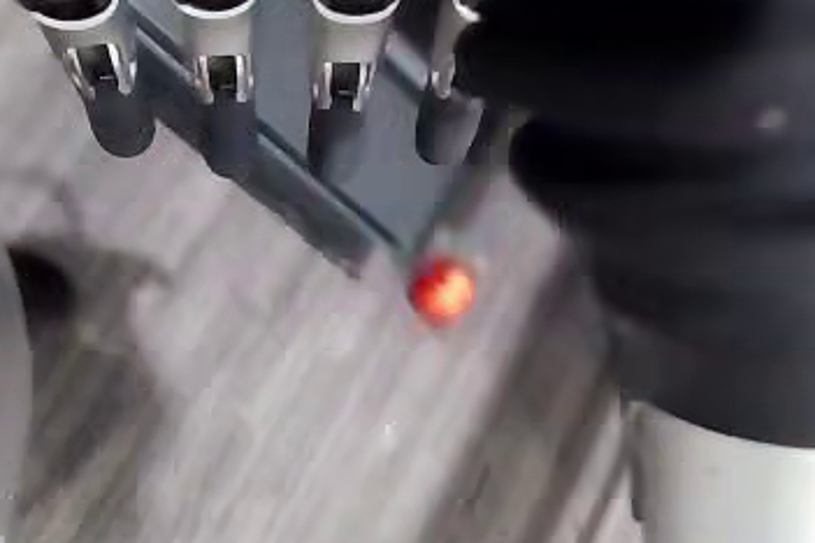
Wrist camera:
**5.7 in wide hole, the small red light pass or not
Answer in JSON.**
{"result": true}

